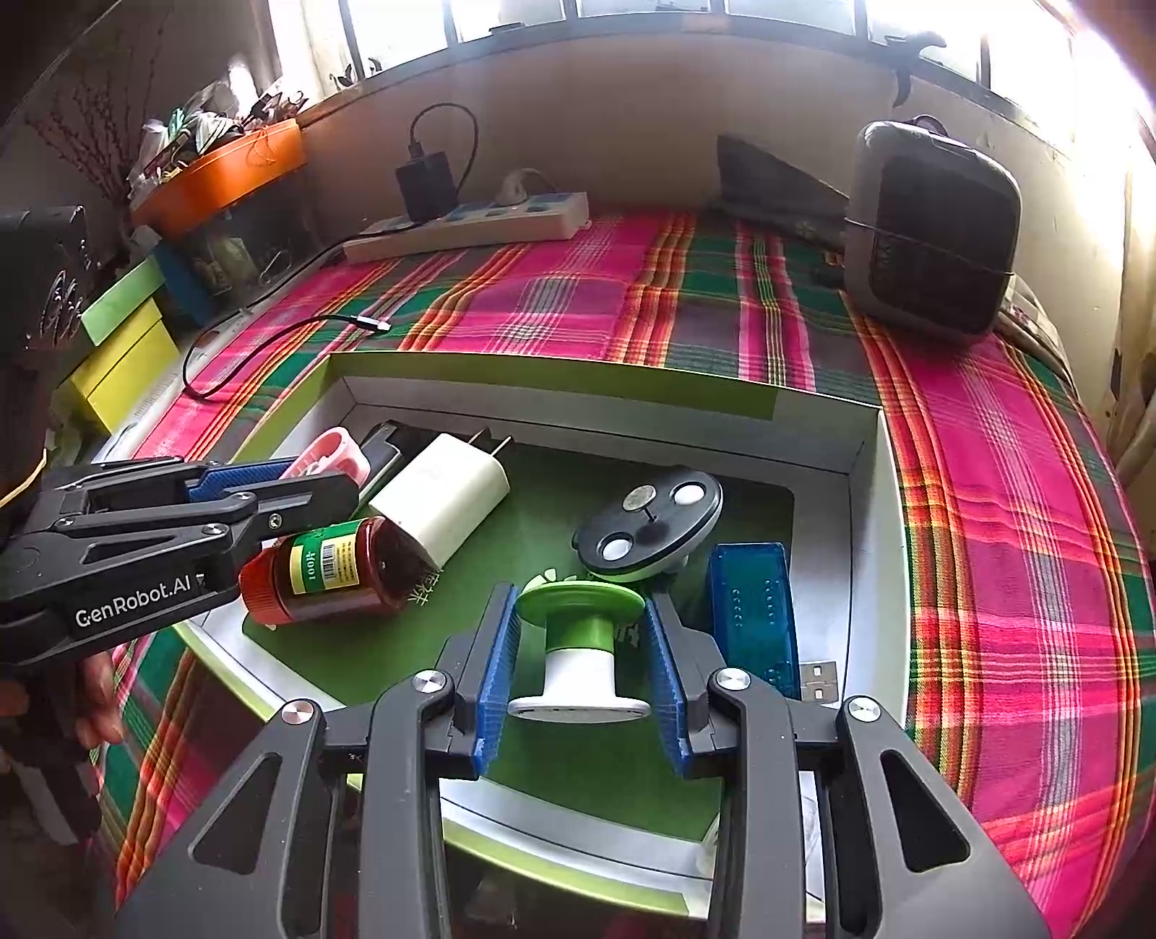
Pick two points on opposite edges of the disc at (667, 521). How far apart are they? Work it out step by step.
True span ≈ 4.4 cm
Edges: (590, 571), (720, 488)
Apparent span = √((720 − 590)² + (571 − 488)²) = 154 px
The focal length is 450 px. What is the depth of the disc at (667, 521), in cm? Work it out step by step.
Depth = focal length × true span / apparent span = 450 × 4.4 / 154 = 12.9 cm
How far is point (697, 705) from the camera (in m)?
0.070
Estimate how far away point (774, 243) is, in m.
0.304
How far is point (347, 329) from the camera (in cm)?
28.4
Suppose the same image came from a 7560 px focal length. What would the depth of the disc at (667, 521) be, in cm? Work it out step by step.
Depth = focal length × true span / apparent span = 7560 × 4.4 / 154 = 216.0 cm
